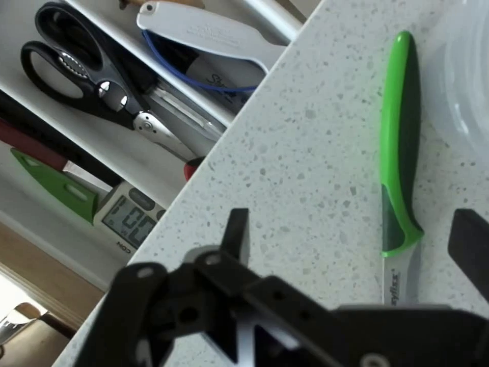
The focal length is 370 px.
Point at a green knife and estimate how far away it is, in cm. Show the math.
Pixel: (398, 168)
Opposite edges: (379, 167), (416, 167)
Apparent size = 416 - 379 = 37 px
True size ≈ 2.0 cm
Distance = focal length × true size / apparent size = 370 × 2.0 / 37 = 20.0 cm
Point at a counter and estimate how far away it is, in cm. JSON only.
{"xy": [305, 178], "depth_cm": 21.2}
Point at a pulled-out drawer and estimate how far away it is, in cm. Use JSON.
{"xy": [26, 260], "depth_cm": 31.0}
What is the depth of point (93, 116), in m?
0.349
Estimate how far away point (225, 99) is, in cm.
33.3
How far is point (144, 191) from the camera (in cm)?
32.6
